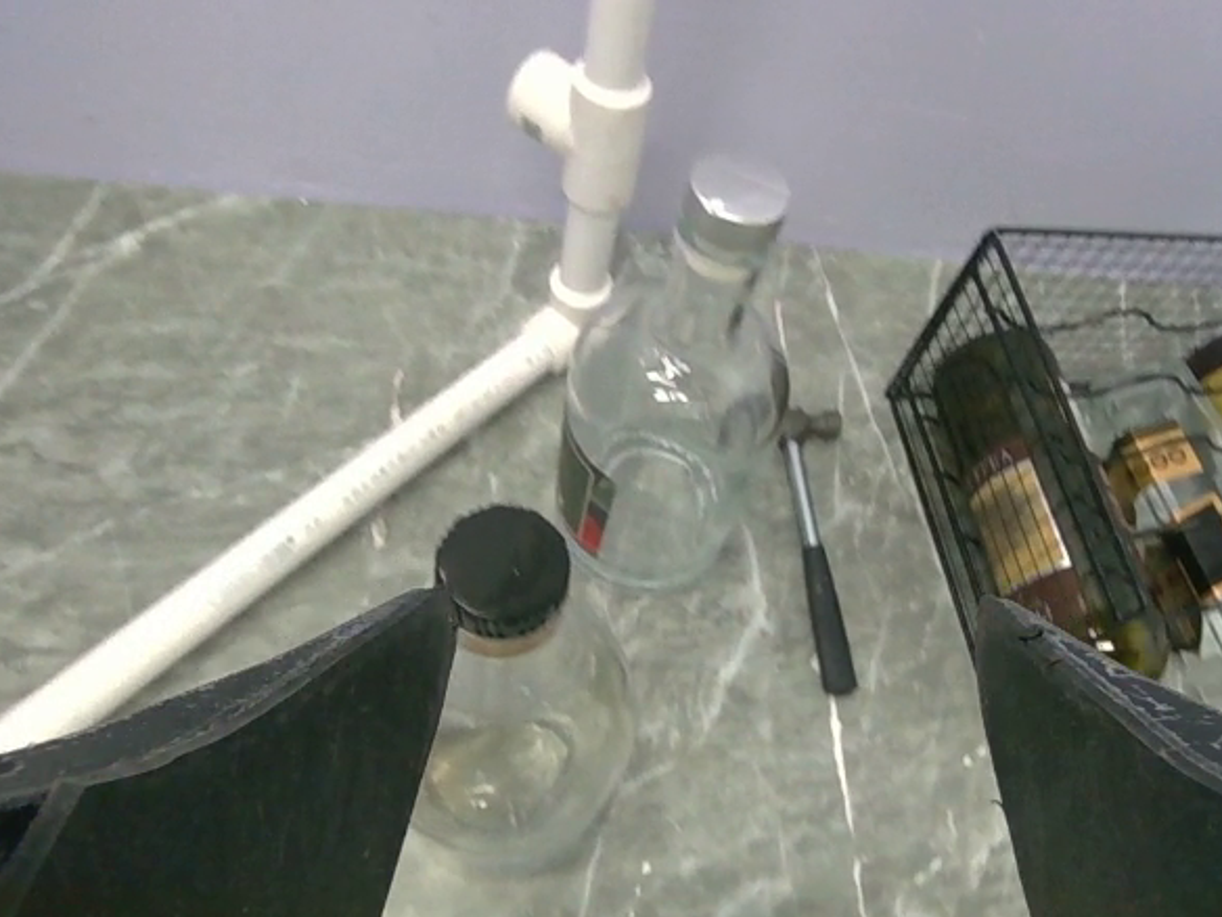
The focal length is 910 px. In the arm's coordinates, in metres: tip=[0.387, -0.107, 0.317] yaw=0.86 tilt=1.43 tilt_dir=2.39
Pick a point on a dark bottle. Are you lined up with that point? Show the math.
Dark bottle: pixel (1061, 560)
Going straight down, the gripper lands at: (564, 883)
Error right in the picture ~ 0.220 m
Error up in the picture ~ 0.147 m
Picture right, in the arm's axes = (cos(yaw), sin(yaw)) = (cos(0.86), sin(0.86)) = (0.652, 0.758)
Picture up, in the arm's axes = (-sin(yaw), cos(yaw)) = (-0.758, 0.652)
Move = error right * picture right + error up * picture up = 0.220 * (0.652, 0.758) + 0.147 * (-0.758, 0.652) = (0.032, 0.263) m
New position = tip + move = (0.387, -0.107) + (0.032, 0.263) = (0.419, 0.156) m
Length of the move = sqrt(0.032**2 + 0.263**2) = 0.265 m
Lined up (within 0.02 m)? 0.265 >= 0.02, so no
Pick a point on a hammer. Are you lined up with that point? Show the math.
Hammer: pixel (821, 595)
Going straight down, the gripper lands at: (564, 883)
Error right in the picture ~ 0.117 m
Error up in the picture ~ 0.145 m
Picture right, in the arm's axes = (cos(yaw), sin(yaw)) = (cos(0.86), sin(0.86)) = (0.652, 0.758)
Picture up, in the arm's axes = (-sin(yaw), cos(yaw)) = (-0.758, 0.652)
Move = error right * picture right + error up * picture up = 0.117 * (0.652, 0.758) + 0.145 * (-0.758, 0.652) = (-0.034, 0.183) m
New position = tip + move = (0.387, -0.107) + (-0.034, 0.183) = (0.353, 0.076) m
Length of the move = sqrt((-0.034)**2 + 0.183**2) = 0.186 m
Lined up (within 0.02 m)? 0.186 >= 0.02, so no
